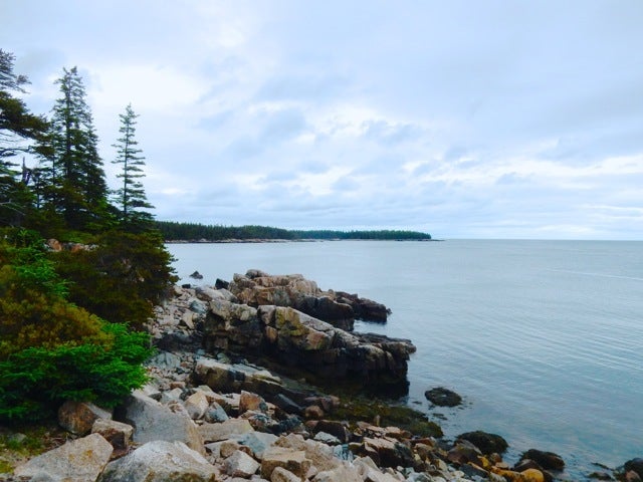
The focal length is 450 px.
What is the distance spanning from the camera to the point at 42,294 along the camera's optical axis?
9.55 metres

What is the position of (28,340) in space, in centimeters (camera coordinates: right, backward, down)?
(-548, -848, 187)

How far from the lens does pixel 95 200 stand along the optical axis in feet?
123

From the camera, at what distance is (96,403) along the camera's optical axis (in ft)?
27.5

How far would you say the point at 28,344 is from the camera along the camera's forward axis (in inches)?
329

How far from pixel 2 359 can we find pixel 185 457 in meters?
4.16

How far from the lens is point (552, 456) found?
50.3 ft

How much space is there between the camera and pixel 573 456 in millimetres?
16016

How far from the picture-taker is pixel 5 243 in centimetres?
1326

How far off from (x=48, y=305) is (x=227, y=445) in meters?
4.70

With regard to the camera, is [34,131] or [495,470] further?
[34,131]

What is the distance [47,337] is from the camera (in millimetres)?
8719

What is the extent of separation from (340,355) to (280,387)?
634 cm

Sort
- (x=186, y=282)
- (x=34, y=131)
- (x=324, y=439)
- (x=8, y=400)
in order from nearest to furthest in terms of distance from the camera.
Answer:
(x=8, y=400), (x=324, y=439), (x=34, y=131), (x=186, y=282)

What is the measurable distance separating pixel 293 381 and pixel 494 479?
11.2 m

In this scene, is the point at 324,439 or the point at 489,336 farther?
the point at 489,336

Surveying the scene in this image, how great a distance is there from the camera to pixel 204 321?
88.2ft

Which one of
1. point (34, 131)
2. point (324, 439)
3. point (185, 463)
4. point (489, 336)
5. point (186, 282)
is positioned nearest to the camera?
point (185, 463)

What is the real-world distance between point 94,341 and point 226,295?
29.6 meters

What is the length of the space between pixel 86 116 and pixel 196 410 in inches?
1469

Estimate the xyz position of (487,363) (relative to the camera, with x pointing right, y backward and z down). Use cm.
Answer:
(991, -2697, 727)

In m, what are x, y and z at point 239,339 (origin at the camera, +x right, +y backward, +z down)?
(-4.71, -26.06, 5.70)

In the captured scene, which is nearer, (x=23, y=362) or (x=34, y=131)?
(x=23, y=362)
